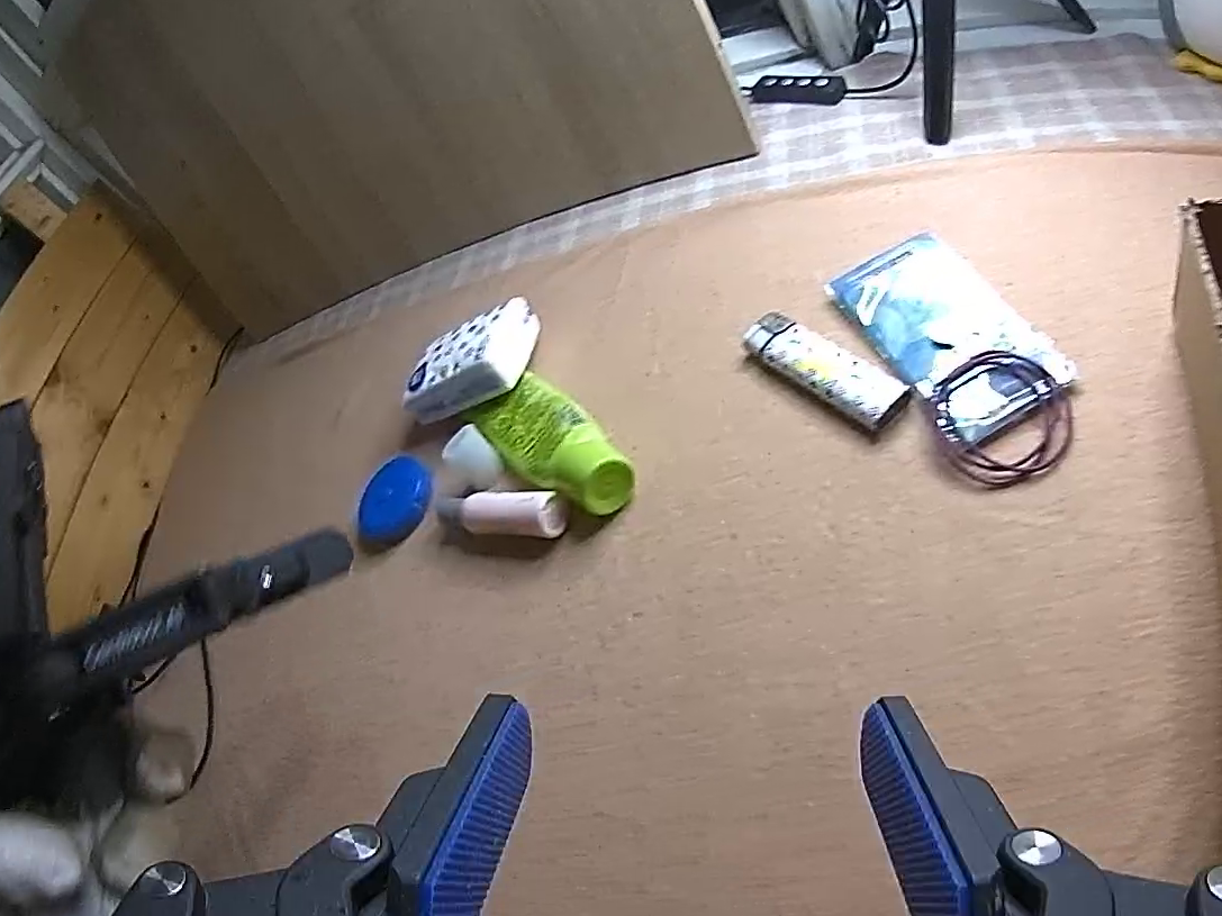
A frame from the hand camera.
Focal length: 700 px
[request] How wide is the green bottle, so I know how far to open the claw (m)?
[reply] 0.043 m
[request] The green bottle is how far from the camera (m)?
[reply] It's roughly 0.334 m from the lens.
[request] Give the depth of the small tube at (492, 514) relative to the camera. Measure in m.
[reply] Somewhere near 0.311 m.
